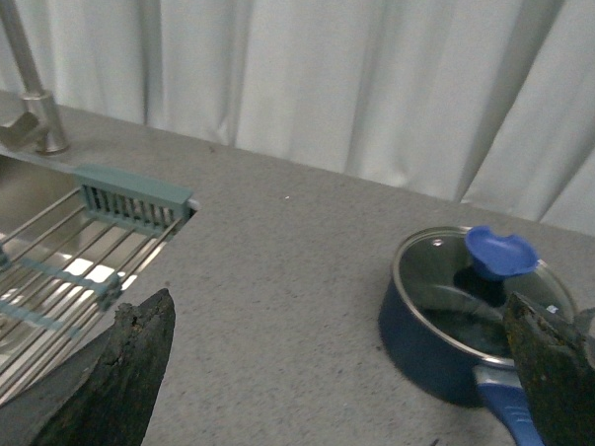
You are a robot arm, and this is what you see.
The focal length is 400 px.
Give the depth of the pot near (434, 350) relative to the camera. Answer in a sentence.
=> The photo places the pot near (434, 350) at a depth of 327 millimetres.
Depth comparison between the tap near (29, 109) and the surface at (529, 373): which is farther? Answer in a sentence.
=> Depth comparison of the tap near (29, 109) and the surface at (529, 373): the farther is the tap near (29, 109).
Distance of the surface at (529, 82) from the lens? Answer in a sentence.
=> In camera coordinates, the surface at (529, 82) has a depth of 507 millimetres.
Find how much deeper the surface at (512, 23) is than the surface at (7, 416) in this image. Answer in a sentence.
=> Depth-wise, the surface at (512, 23) exceeds the surface at (7, 416) by 426 millimetres.
For the surface at (85, 119) and the surface at (216, 232), whose distance to the camera is larger? Answer in a sentence.
=> Looking at the surface at (85, 119) and the surface at (216, 232), the one further back is the surface at (85, 119).
